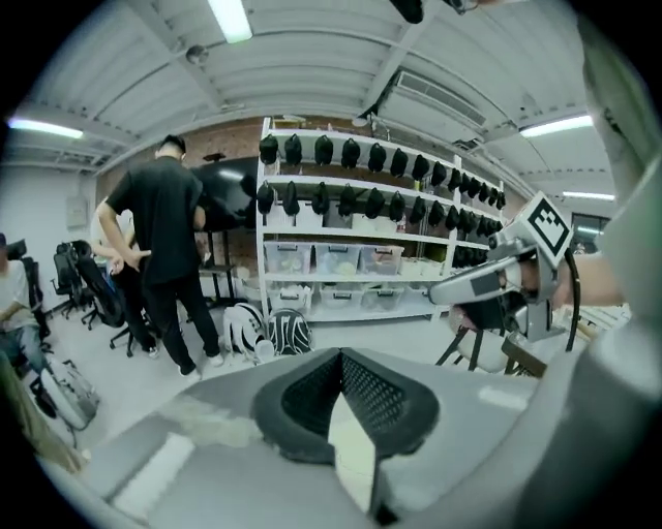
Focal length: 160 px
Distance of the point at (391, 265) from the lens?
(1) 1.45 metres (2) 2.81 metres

(1) 1.45 metres

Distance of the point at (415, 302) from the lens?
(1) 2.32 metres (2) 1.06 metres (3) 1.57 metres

(3) 1.57 metres

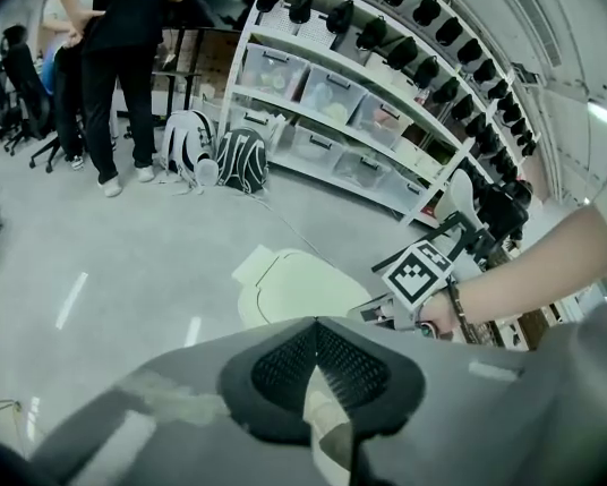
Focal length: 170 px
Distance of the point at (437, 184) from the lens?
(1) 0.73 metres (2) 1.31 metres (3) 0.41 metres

(2) 1.31 metres

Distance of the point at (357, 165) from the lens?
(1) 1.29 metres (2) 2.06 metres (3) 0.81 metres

(1) 1.29 metres

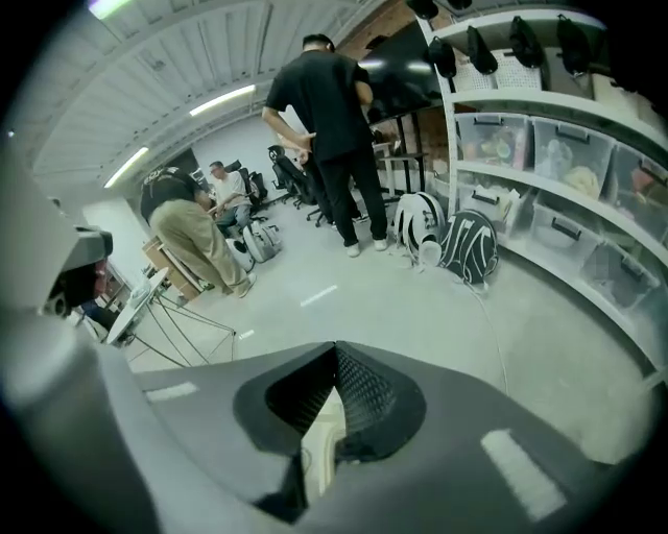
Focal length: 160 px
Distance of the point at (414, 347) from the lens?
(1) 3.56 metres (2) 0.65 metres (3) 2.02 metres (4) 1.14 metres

(2) 0.65 metres

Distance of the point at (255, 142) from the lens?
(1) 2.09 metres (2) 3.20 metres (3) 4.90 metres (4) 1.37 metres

(2) 3.20 metres

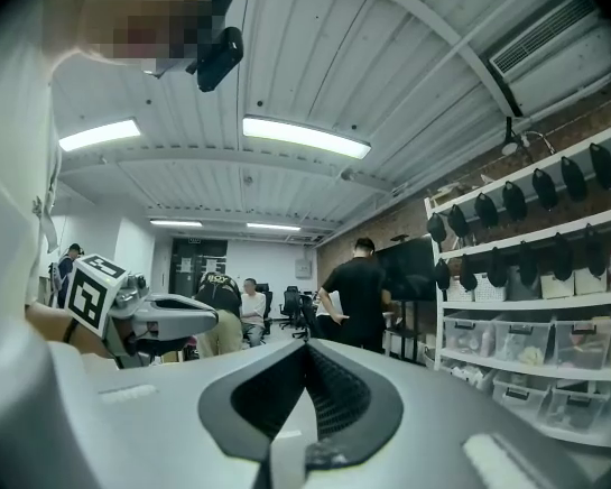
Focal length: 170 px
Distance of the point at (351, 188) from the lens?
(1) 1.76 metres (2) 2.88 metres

(2) 2.88 metres

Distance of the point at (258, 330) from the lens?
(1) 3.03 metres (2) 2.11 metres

(2) 2.11 metres

